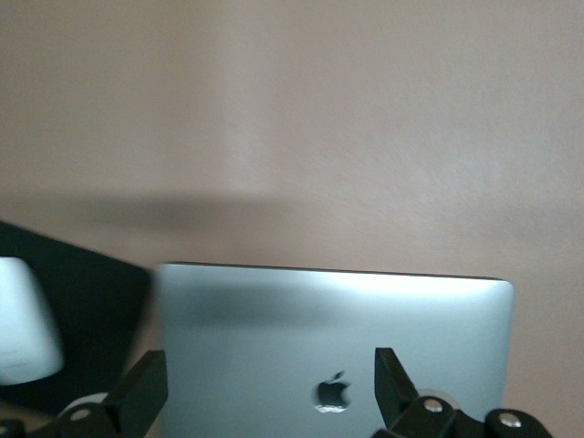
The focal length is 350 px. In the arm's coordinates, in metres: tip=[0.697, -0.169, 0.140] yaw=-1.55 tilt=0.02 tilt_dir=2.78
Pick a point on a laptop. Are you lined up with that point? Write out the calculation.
Laptop: pixel (268, 346)
Where the gripper would land: (284, 277)
Offset right in the image ≈ -0.015 m
Offset up in the image ≈ -0.062 m
Image right, in the arm's axes = (cos(yaw), sin(yaw)) = (cos(-1.55), sin(-1.55)) = (0.021, -1.000)
Image up, in the arm's axes = (-sin(yaw), cos(yaw)) = (1.000, 0.021)
Move = offset right * image right + offset up * image up = -0.015 * (0.021, -1.000) + (-0.062) * (1.000, 0.021) = (-0.062, 0.014) m
Goal = tip + move = (0.697, -0.169) + (-0.062, 0.014) = (0.635, -0.155) m
Length of the move = sqrt((-0.062)^2 + 0.014^2) = 0.064 m
Lined up (within 0.02 m)? 0.064 >= 0.02, so no
